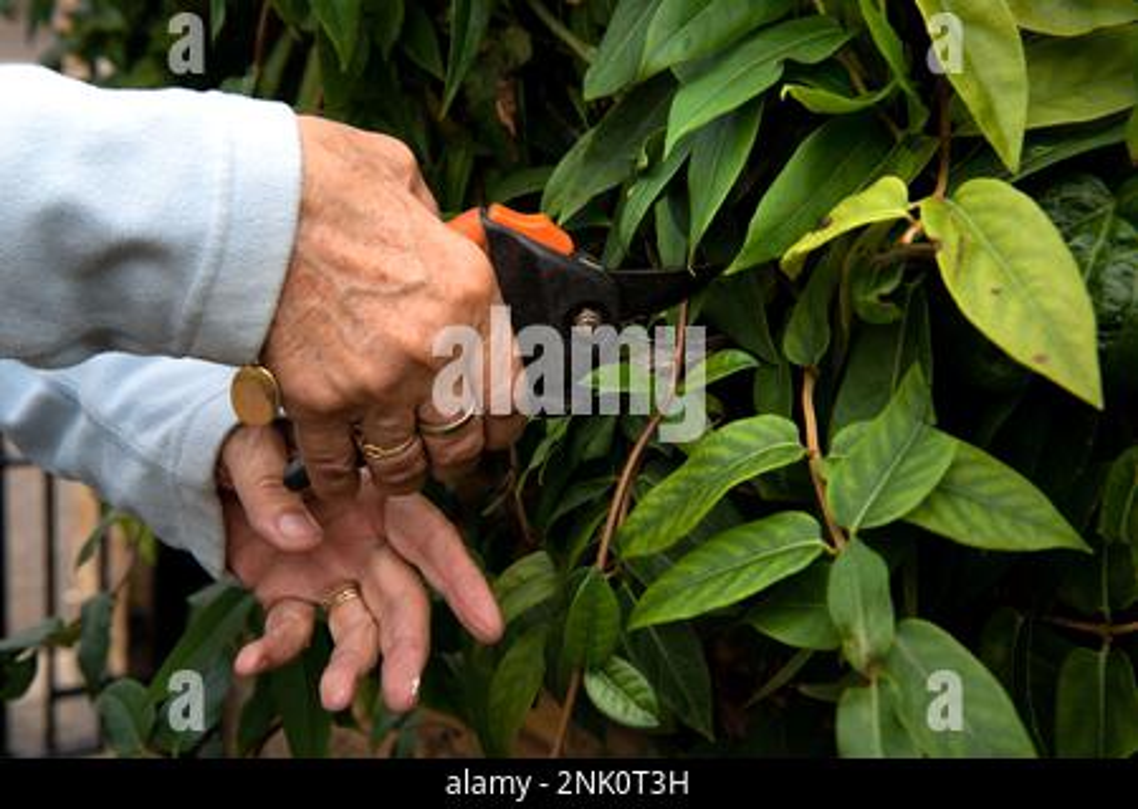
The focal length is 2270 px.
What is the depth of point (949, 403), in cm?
83.5
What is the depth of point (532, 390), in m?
0.876
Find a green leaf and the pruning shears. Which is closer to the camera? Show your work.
Green leaf: pixel (1017, 281), depth ≈ 73.3 cm
Pruning shears: pixel (555, 281), depth ≈ 85.7 cm
Depths: 73.3 < 85.7
Answer: green leaf
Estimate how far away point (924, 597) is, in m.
0.860
